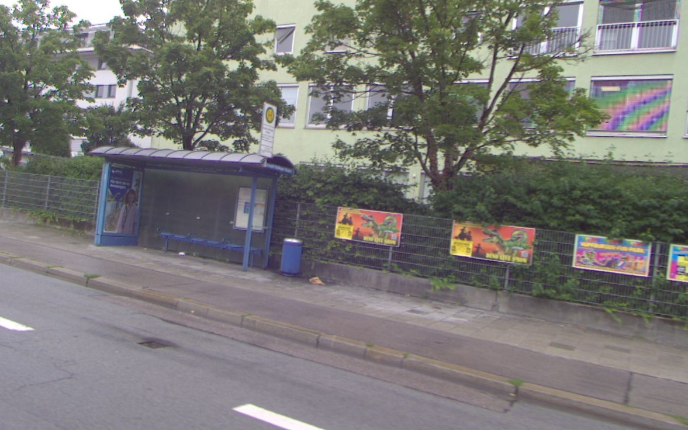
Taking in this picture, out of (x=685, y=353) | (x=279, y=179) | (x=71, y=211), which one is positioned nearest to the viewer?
(x=685, y=353)

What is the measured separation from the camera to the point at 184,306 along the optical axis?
911 cm

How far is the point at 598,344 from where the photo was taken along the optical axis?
9816 millimetres

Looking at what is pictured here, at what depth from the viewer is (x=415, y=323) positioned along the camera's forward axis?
964cm

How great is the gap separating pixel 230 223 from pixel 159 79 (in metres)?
4.46

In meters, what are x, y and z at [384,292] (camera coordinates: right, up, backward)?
(0.85, -1.64, -12.69)

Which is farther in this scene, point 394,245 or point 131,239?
point 131,239

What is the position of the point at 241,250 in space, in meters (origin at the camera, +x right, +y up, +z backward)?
(-2.52, -0.84, -13.98)

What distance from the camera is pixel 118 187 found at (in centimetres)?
1521

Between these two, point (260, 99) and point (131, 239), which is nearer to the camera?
point (131, 239)

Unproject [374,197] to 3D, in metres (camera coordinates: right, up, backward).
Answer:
(0.68, 0.38, -13.58)

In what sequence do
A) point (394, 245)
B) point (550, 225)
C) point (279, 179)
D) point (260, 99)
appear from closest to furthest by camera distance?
point (550, 225)
point (394, 245)
point (279, 179)
point (260, 99)

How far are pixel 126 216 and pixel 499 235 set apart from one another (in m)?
9.86

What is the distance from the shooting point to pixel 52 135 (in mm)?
20502

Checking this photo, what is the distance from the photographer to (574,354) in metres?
8.81

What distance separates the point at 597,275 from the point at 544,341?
2.61 metres

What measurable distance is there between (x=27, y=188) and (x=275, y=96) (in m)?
9.33

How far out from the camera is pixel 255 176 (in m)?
13.2

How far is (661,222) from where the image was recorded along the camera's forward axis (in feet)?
35.6

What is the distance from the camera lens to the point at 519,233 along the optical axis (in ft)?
38.5

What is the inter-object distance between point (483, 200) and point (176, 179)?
28.0ft

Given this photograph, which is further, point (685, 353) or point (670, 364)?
point (685, 353)

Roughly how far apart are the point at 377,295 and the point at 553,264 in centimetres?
347
